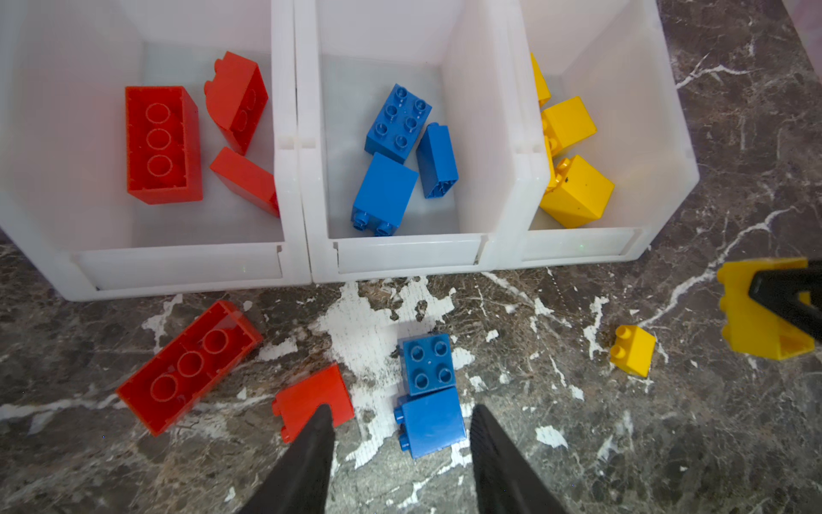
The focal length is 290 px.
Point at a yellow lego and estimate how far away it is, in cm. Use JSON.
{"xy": [578, 193], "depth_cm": 21.6}
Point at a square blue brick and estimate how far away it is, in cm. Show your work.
Position in the image: (389, 180)
Opposite edges: (360, 188), (406, 206)
Size in pixels = √((406 − 360)² + (206 − 188)²) = 49 px
True size ≈ 3.1 cm
Distance from the camera = focal length × true size / size in pixels = 290 × 3.1 / 49 = 18.3 cm
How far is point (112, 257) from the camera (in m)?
0.142
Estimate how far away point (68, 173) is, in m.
0.140
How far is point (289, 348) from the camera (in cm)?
19.2
